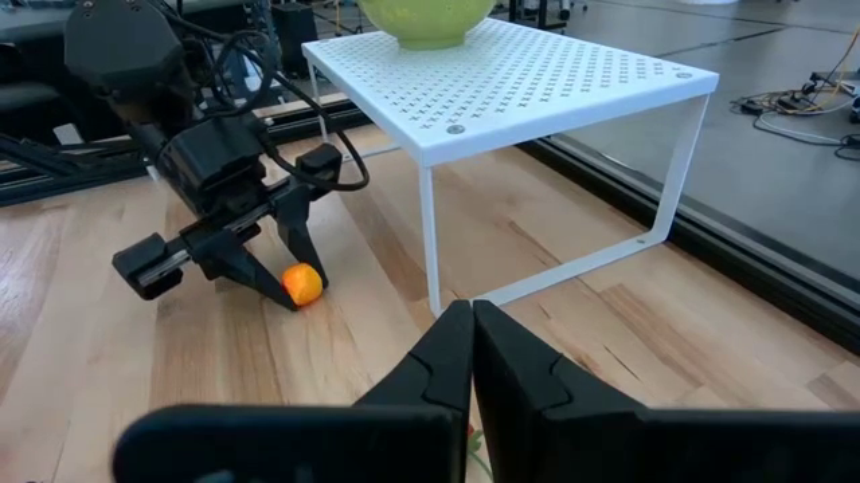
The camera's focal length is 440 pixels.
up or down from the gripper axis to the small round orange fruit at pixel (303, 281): down
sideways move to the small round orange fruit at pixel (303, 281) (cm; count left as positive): 10.8
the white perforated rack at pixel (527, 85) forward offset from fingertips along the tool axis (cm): 22.1
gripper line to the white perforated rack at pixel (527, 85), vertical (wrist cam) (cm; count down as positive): -5.2
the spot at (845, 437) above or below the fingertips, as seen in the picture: below
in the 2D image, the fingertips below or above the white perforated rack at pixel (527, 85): below
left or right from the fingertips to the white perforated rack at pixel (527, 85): right
